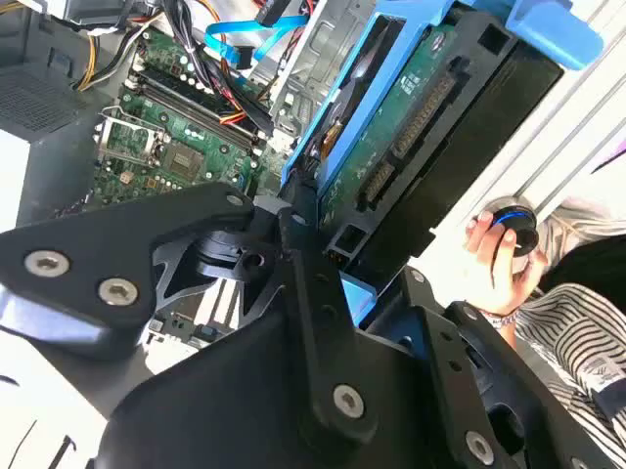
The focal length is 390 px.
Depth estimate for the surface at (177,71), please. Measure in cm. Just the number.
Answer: 40.5
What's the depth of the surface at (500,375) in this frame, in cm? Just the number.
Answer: 10.0
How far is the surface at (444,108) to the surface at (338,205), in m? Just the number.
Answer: 0.044
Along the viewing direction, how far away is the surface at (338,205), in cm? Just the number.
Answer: 12.8
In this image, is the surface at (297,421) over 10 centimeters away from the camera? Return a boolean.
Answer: False
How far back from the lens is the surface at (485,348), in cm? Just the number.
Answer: 10.6
